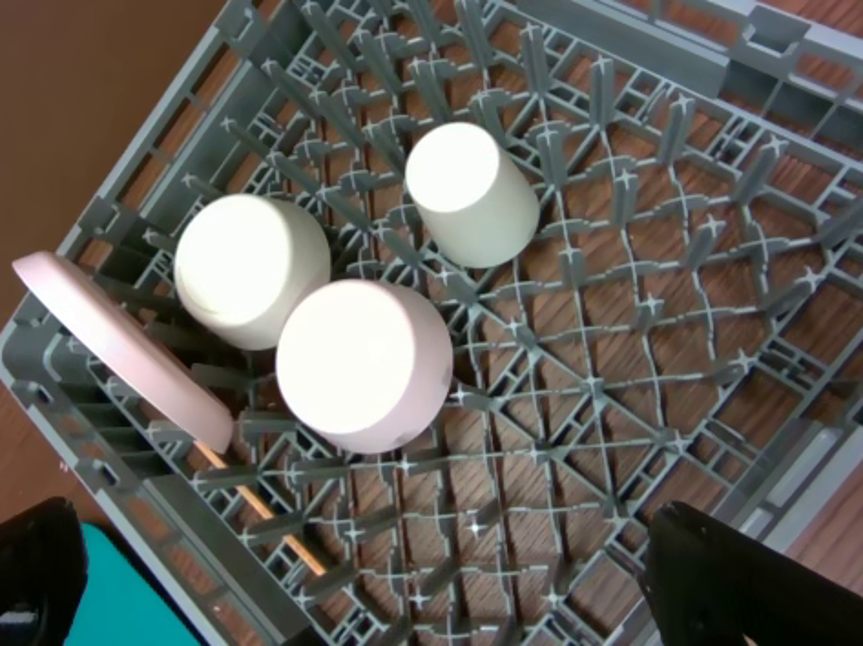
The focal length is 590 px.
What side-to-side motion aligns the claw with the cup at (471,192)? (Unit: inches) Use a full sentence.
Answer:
With respect to the gripper tips, the lateral displacement of the cup at (471,192) is 2.4 inches right.
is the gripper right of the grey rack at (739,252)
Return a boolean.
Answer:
False
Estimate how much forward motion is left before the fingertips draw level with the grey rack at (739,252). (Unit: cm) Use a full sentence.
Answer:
Projected onto the approach axis, the distance from the fingertips to the grey rack at (739,252) comes to 28.5 centimeters.
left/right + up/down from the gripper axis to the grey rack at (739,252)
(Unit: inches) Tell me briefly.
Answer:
Move 9.3 inches right and 1.9 inches down.
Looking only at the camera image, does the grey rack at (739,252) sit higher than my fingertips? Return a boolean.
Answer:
True.
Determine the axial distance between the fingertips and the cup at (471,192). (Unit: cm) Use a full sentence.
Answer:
Only counting the approach direction, the cup at (471,192) is forward of the fingertip plane by 26.6 centimeters.
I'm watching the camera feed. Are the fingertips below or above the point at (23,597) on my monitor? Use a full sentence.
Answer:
The fingertips appear above the point at (23,597) in the camera image.
